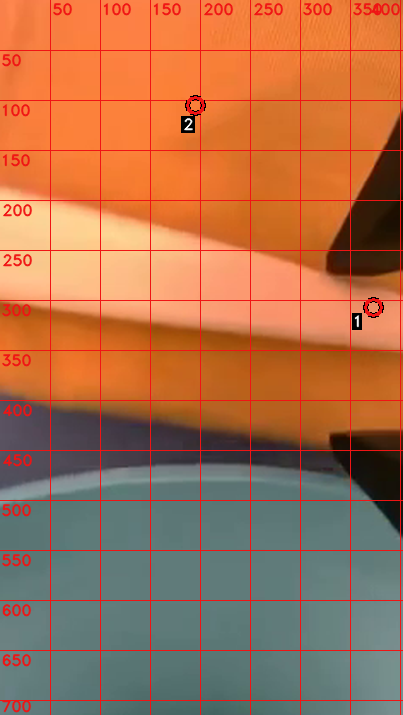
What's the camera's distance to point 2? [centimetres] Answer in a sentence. The camera sees point 2 at a depth of 10.8 cm.
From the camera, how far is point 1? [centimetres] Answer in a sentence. Seen from the camera, point 1 lies at a depth of 10.8 cm.
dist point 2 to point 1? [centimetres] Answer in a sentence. Measured point to point, point 2 and point 1 are 5.1 cm apart.
